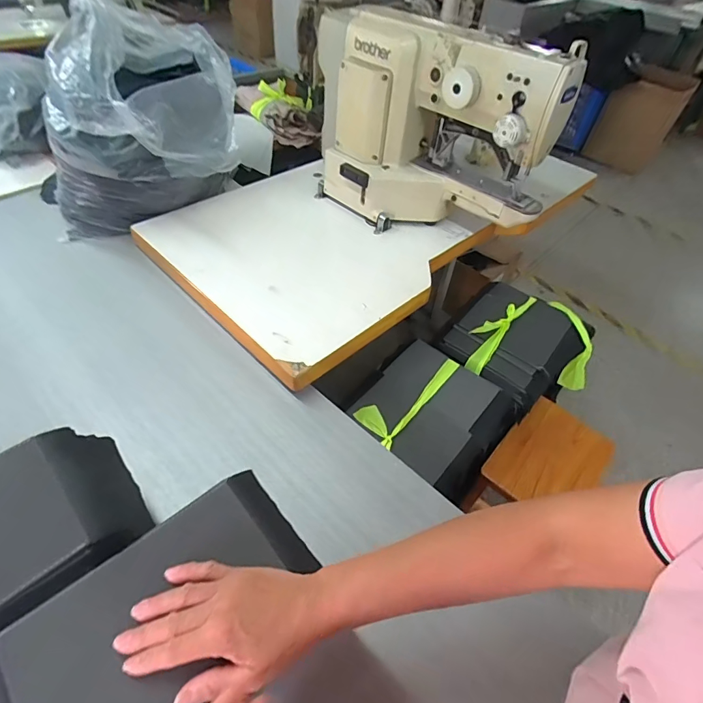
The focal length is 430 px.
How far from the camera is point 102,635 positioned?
1.213ft

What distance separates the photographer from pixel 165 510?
0.612 metres

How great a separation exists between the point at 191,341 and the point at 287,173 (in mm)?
599

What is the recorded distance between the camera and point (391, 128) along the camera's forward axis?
2.941 ft

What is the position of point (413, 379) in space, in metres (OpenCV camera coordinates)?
(0.136, 0.060, 0.927)

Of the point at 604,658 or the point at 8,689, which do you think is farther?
the point at 604,658

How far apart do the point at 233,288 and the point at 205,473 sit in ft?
1.148

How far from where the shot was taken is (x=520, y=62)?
70.7cm

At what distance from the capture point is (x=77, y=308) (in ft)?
2.722

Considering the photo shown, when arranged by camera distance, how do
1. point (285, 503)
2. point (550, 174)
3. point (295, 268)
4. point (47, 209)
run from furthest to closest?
point (550, 174)
point (47, 209)
point (295, 268)
point (285, 503)

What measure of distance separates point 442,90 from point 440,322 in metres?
1.092

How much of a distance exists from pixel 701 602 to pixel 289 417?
564mm

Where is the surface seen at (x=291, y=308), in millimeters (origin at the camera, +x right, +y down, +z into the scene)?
(-115, -81, 813)

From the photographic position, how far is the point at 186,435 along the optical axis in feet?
2.221

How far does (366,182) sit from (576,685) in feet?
2.919

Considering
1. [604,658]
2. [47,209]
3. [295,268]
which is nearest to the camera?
[604,658]

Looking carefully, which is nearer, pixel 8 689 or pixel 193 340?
pixel 8 689

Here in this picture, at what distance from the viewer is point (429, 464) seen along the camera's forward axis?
797mm

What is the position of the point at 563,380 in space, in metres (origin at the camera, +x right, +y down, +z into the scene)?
(0.566, 0.078, 1.135)

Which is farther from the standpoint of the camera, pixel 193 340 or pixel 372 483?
pixel 193 340

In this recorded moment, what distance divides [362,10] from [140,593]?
102.2 centimetres

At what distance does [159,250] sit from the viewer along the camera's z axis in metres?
0.893

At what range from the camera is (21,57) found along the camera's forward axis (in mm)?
1132
